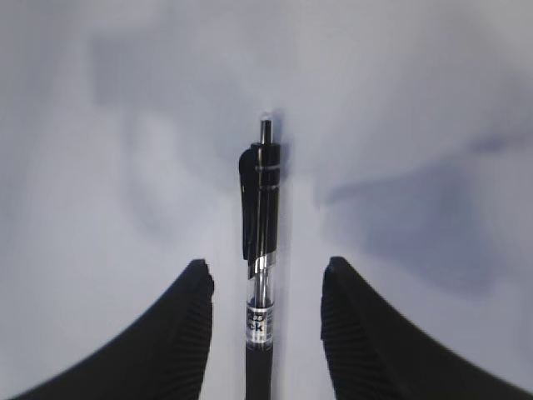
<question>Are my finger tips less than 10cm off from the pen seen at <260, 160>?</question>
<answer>Yes.</answer>
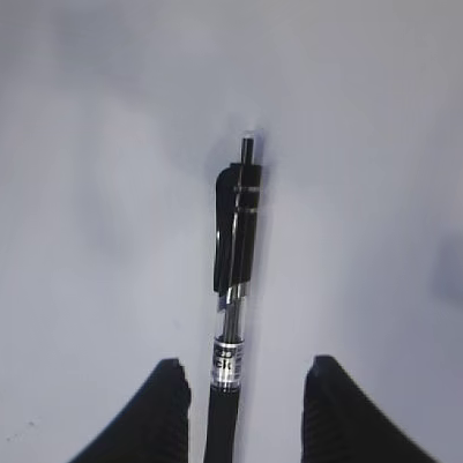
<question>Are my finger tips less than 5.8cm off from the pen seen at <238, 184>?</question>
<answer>No.</answer>
